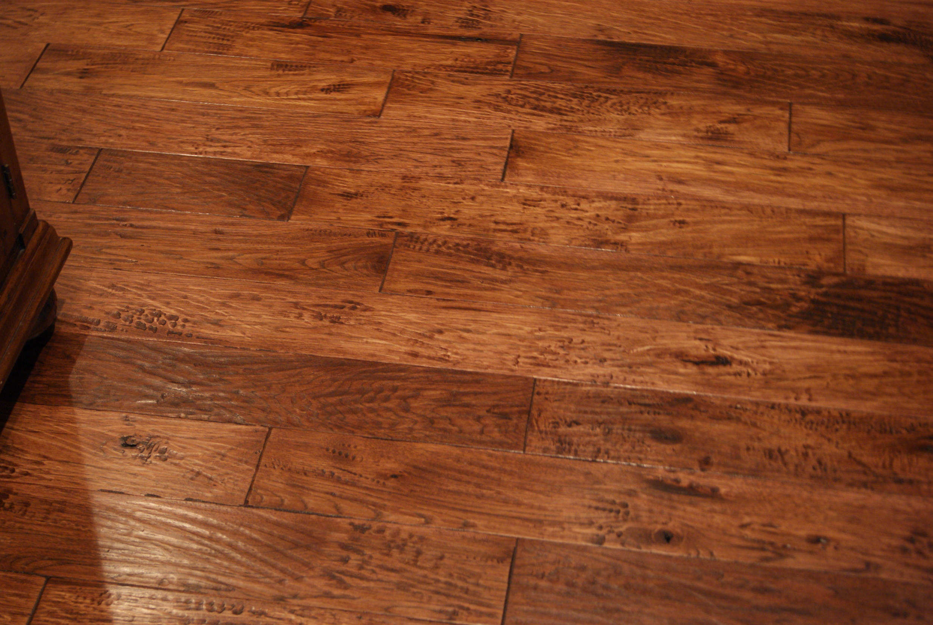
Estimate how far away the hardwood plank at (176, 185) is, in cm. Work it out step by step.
Opposite edges: (88, 175), (297, 192)
Actual size ~ 30.5 cm
Size in the image = sqrt((297 - 88)**2 + (192 - 175)**2) = 210 px
Focal length ~ 1550 px
Depth = focal length * actual size / size in the image = 1550 * 30.5 / 210 = 225.1 cm
